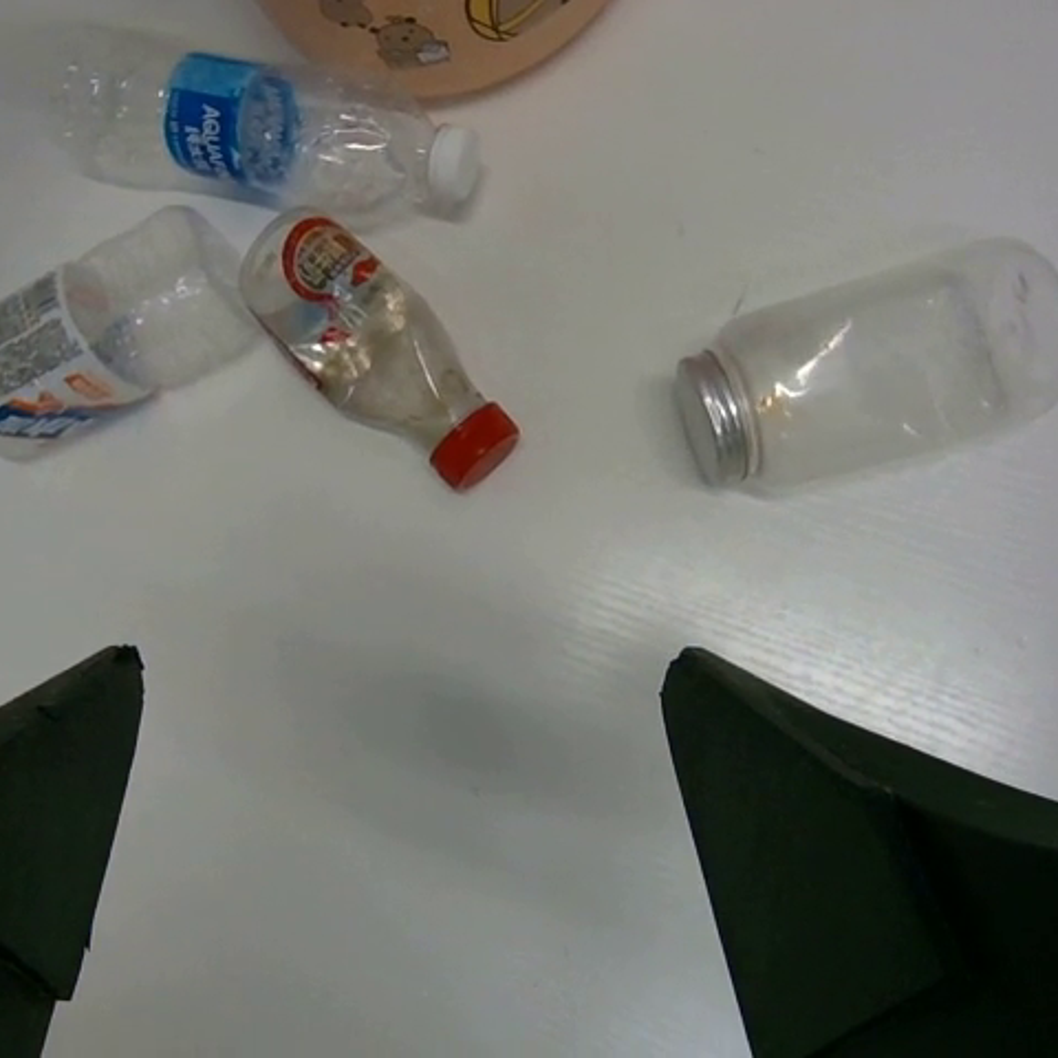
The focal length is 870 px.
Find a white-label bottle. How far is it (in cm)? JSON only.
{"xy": [73, 331], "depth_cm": 40.0}
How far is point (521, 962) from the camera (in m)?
0.38
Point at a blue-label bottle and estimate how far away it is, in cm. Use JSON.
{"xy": [250, 131], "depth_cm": 40.8}
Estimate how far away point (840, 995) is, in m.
0.09
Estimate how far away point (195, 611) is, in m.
0.44
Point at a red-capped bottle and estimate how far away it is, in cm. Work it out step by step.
Location: (369, 355)
Edges: (328, 401), (426, 302)
Apparent span = √((426 - 328)² + (401 - 302)²) = 139 px
Physical span ≈ 6.4 cm
Depth = focal length · physical span / apparent span = 870 · 6.4 / 139 = 40.1 cm
